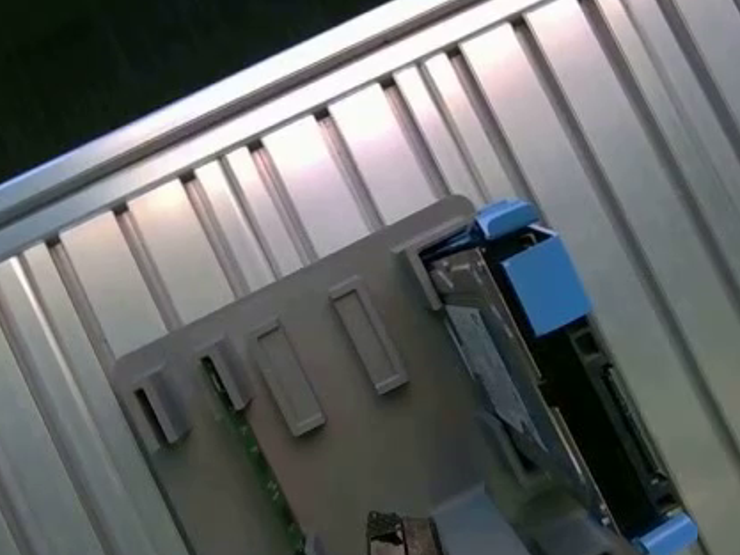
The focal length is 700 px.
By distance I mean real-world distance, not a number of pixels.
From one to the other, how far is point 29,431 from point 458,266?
9.74 inches

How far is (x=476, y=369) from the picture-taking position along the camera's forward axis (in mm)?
336

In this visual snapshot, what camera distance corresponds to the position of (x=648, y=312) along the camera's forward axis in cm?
38.0

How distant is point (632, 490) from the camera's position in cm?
22.4

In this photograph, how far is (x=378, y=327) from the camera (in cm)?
36.0

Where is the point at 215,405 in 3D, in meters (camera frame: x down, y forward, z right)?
(0.063, 0.349, -0.077)

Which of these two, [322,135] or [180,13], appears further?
[180,13]

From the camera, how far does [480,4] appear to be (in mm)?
381

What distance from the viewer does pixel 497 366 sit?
0.278 metres

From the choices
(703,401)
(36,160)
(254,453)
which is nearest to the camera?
(254,453)

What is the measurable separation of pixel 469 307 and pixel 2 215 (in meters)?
0.255

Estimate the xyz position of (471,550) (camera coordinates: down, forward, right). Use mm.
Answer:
(118, 309, 44)

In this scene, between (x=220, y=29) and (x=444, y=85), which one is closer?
(x=444, y=85)

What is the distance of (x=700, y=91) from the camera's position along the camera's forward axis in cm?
38.4

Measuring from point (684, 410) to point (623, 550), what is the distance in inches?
3.14

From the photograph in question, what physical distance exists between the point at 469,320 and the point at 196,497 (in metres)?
0.176

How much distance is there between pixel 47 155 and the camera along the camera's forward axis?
119.7 centimetres

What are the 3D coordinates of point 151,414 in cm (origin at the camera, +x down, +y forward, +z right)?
(6.7, 34.7, -10.8)

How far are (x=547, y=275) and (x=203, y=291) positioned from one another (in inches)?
8.20

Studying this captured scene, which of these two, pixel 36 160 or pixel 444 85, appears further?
pixel 36 160

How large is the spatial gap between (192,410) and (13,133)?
3.408ft

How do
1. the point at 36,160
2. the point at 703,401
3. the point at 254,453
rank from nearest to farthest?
the point at 254,453, the point at 703,401, the point at 36,160

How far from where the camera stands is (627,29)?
0.382m
